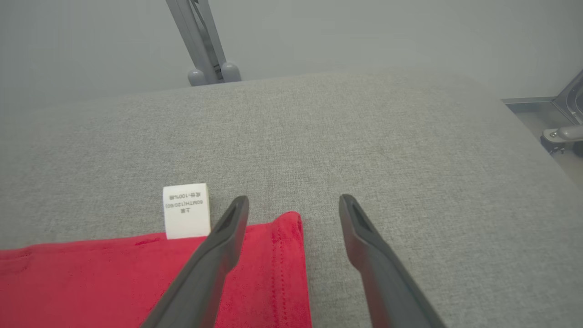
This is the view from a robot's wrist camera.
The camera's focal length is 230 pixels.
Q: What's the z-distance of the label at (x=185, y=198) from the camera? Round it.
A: 13 cm
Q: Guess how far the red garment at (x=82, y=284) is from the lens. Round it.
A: 12 cm
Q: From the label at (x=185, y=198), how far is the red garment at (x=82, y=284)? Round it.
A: 7 cm
